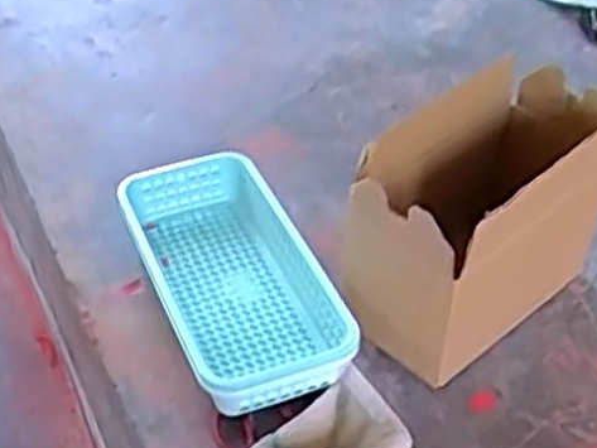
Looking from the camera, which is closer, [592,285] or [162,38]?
[592,285]

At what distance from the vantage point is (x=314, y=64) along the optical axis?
3.541 ft

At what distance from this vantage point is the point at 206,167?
0.89 m

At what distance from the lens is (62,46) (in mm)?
1081

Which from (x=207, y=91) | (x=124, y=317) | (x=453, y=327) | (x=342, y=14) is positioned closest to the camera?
(x=453, y=327)

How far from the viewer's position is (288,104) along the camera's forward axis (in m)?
1.03

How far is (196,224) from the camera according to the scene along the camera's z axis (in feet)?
2.96

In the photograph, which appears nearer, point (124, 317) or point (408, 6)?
point (124, 317)

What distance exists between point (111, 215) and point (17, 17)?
399mm

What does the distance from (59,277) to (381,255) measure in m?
0.33

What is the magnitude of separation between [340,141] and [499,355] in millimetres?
297

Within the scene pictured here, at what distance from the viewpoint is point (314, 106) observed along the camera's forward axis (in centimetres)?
102.9

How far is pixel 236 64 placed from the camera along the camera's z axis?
3.524 ft

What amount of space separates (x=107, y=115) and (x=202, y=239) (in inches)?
8.34

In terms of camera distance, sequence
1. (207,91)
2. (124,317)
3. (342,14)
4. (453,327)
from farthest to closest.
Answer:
(342,14) > (207,91) > (124,317) > (453,327)

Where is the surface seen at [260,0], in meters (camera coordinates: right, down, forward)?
(-0.047, -0.275, 1.180)

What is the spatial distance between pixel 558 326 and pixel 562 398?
0.07m

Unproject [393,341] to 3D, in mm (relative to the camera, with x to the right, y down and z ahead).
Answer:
(74, 92, 763)

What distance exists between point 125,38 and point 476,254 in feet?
1.96

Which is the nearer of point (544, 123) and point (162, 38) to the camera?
point (544, 123)

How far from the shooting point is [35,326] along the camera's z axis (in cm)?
105.2

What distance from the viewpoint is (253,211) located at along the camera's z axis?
896 mm

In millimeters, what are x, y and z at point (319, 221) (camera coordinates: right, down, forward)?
(20, -2, 890)
